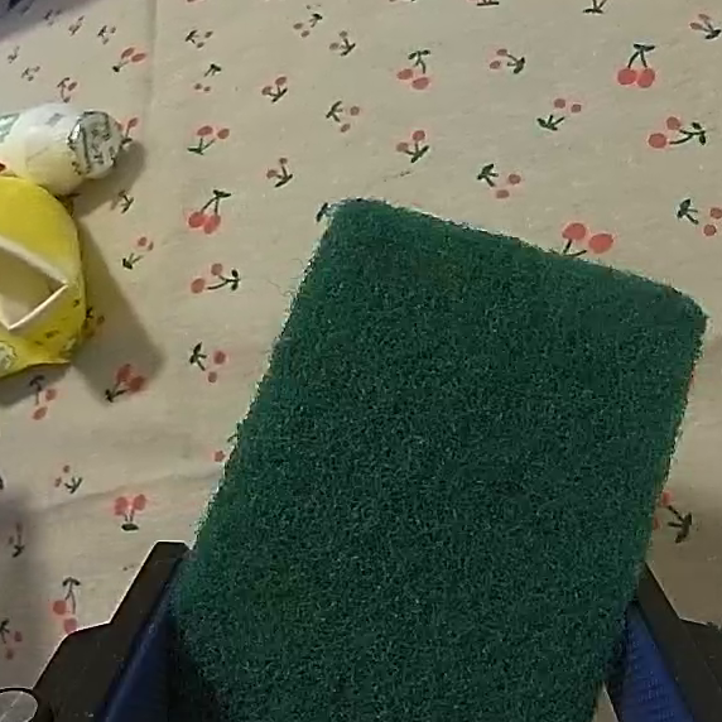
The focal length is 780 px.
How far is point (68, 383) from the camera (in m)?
0.259
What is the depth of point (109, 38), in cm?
33.0
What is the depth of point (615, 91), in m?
0.228
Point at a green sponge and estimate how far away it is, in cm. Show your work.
Pixel: (443, 532)
Edge pixels: (228, 459), (630, 598)
Apparent size = sqrt((630 - 228)^2 + (598 - 459)^2) = 425 px
Actual size: about 5.6 cm
Depth = focal length * actual size / apparent size = 780 * 5.6 / 425 = 10.3 cm
